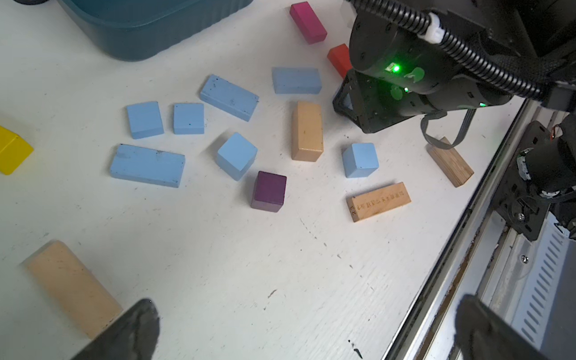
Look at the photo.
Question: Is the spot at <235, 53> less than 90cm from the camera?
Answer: yes

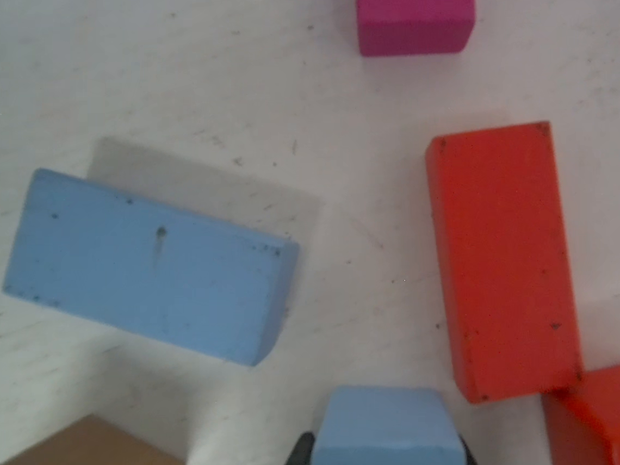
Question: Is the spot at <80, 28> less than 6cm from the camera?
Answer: no

